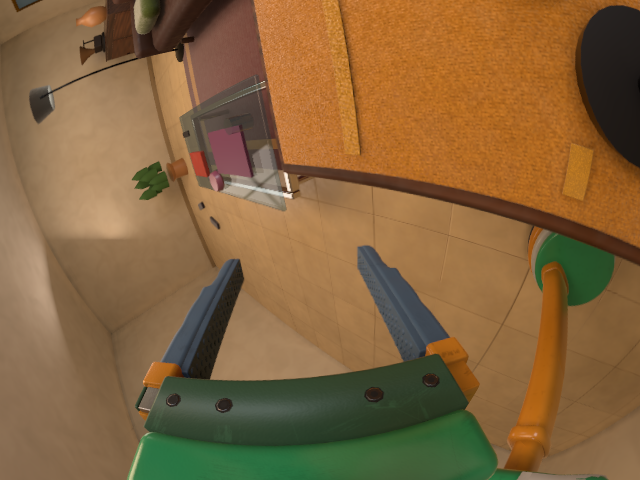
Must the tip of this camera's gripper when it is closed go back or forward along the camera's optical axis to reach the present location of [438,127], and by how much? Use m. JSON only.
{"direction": "forward", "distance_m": 0.089}

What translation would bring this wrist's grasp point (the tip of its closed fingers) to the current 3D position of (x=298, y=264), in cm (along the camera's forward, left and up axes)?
(214.9, 19.1, -21.8)

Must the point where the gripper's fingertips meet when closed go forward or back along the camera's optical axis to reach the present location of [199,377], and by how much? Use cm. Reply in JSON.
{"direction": "back", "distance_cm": 9.3}

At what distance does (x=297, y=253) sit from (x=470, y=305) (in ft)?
4.979

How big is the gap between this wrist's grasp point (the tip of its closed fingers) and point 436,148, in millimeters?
235

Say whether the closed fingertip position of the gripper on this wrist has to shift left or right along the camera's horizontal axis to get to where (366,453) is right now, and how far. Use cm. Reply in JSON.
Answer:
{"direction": "right", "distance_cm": 2.3}

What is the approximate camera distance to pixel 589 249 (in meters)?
0.456

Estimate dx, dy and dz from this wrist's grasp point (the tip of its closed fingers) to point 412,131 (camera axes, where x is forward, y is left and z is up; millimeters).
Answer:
(116, -136, 159)

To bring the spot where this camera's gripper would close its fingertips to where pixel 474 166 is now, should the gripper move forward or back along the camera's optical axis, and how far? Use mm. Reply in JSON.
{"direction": "forward", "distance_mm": 80}

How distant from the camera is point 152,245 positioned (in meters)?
4.009

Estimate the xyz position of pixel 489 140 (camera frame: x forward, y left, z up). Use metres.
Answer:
(0.218, -0.196, 0.115)

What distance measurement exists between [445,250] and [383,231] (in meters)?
0.384

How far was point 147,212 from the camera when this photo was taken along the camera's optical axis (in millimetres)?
3782

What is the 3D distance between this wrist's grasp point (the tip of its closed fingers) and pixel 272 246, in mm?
2413

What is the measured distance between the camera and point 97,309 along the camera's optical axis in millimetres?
3272

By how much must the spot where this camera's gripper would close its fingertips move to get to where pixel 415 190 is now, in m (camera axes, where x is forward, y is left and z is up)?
(0.168, -0.155, 0.089)

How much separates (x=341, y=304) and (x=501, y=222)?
60.92 inches

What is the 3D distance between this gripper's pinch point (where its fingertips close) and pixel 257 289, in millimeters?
3754

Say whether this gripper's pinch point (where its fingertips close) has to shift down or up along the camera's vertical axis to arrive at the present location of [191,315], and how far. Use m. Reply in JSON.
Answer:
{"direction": "down", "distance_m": 0.019}

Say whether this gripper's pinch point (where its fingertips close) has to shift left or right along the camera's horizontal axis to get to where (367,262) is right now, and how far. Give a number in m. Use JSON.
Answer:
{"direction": "right", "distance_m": 0.042}
